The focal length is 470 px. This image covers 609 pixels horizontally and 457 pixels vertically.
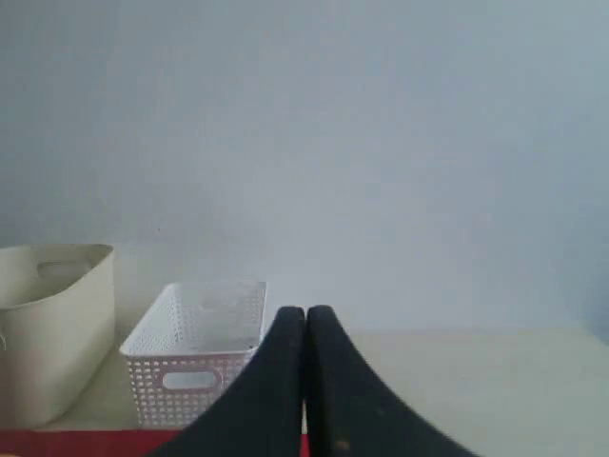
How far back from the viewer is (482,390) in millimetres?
561

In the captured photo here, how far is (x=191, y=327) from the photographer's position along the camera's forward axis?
0.686m

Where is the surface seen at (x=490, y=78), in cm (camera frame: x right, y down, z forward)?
(24.5, -17.2, 61.7)

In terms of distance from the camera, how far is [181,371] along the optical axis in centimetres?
48.2

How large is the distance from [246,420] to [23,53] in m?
0.693

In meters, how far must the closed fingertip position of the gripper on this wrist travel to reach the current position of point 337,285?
0.586

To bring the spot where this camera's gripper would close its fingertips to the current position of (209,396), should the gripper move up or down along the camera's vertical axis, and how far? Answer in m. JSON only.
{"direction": "down", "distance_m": 0.160}

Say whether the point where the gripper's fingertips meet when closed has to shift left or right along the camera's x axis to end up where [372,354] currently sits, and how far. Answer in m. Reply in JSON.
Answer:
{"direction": "right", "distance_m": 0.094}

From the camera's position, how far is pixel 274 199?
2.183 ft

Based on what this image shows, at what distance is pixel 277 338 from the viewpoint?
0.317ft

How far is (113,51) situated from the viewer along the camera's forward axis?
0.614m

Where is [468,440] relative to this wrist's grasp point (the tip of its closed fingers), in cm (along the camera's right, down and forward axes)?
(16.6, 19.8, 35.8)

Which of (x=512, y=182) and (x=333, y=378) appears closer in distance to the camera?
(x=333, y=378)

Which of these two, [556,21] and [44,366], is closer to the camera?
[44,366]

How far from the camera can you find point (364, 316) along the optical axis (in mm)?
711

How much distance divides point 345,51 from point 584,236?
426 millimetres

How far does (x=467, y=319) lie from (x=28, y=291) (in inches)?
25.62

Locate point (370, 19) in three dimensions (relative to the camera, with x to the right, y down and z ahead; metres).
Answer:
(0.086, -0.243, 0.600)

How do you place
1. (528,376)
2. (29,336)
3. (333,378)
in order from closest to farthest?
1. (333,378)
2. (29,336)
3. (528,376)

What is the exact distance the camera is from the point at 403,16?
0.599 meters

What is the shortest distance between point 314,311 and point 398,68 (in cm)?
55.8

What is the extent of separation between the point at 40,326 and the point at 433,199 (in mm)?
503

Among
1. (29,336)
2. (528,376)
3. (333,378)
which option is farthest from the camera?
(528,376)

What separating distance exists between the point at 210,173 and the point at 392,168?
0.253 m

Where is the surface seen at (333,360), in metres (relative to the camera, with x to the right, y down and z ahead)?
(0.006, 0.028, 0.089)

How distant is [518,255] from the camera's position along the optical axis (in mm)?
682

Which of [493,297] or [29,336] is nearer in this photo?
[29,336]
